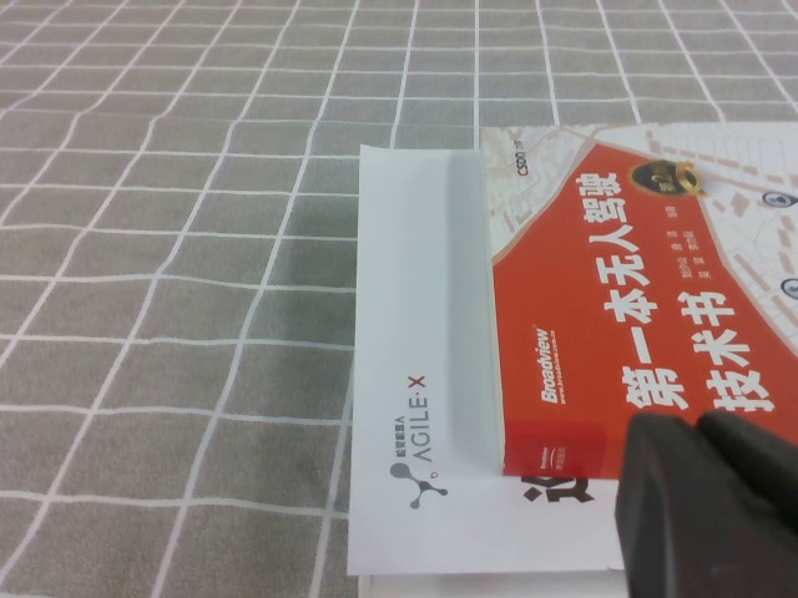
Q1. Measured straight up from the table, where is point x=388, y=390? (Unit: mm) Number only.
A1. 40

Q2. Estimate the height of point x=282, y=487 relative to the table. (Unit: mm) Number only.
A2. 0

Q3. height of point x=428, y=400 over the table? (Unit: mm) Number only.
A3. 40

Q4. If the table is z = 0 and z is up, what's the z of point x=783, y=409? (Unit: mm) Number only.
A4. 54

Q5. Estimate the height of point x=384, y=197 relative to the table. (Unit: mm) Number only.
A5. 41

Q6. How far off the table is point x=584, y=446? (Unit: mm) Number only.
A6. 51

